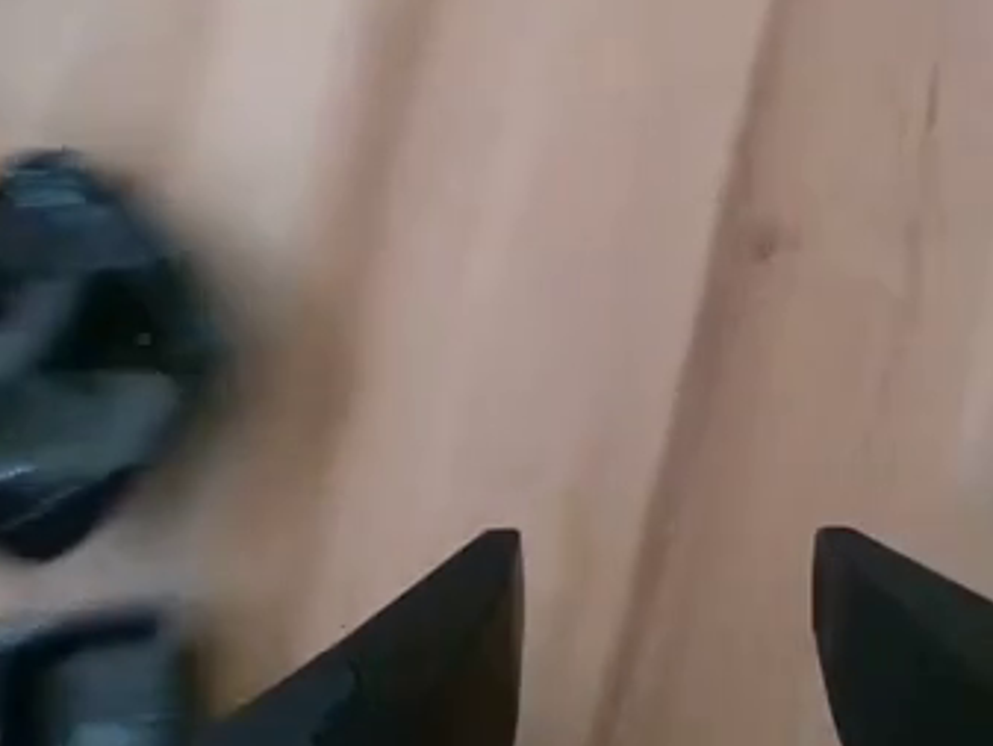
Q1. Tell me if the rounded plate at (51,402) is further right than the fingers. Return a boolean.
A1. False

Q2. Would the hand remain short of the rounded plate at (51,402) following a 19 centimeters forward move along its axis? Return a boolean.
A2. False

